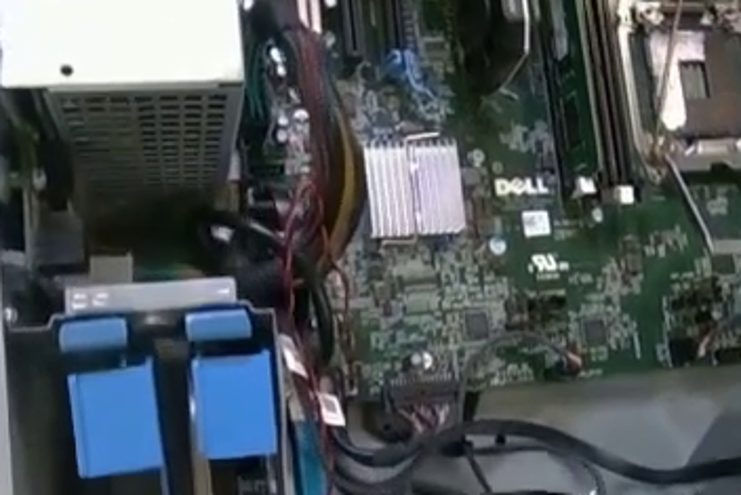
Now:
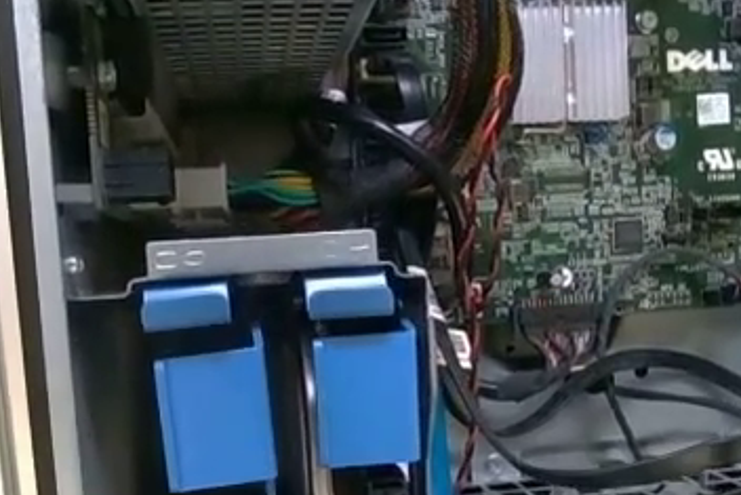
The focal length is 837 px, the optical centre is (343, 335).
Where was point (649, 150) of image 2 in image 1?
[487, 256]
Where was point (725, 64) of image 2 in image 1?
[542, 189]
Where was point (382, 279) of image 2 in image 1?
[242, 313]
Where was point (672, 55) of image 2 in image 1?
[499, 183]
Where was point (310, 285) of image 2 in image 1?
[188, 317]
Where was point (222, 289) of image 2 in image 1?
[121, 322]
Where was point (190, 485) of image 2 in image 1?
[96, 471]
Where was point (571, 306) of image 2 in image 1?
[432, 383]
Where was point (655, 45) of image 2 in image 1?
[485, 175]
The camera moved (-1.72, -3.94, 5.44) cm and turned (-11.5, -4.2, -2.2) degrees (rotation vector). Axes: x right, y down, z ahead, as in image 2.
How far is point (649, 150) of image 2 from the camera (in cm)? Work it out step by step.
In image 1: (487, 256)
Lens distortion: small
With the camera's turn undone = (487, 256) rotated by (11.5, 4.2, 2.2) degrees = (565, 85)
Shift in x = 565 - 649 = -84 px
Pixels from centre = 565 - 343 = 222 px
Depth = (focal length * move right - pixels from centre * move ahead) / shift = (837 * (-1.72) - 222 * 5.44) / (-84) = (-1439.64 - 1207.68) / (-84) = -2647.32 / (-84) = 31.5 cm
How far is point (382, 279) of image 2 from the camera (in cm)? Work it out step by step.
In image 1: (242, 313)
Lens distortion: small
With the camera's turn undone = (242, 313) rotated by (11.5, 4.2, 2.2) degrees = (306, 140)
Shift in y = 140 - 279 = -139 px
Pixels from centre = 140 - 335 = -195 px
Depth = (focal length * move down - pixels from centre * move ahead) / shift = (837 * (-3.94) - (-195) * 5.44) / (-139) = (-3297.78 - (-1060.8)) / (-139) = -2236.98 / (-139) = 16.1 cm
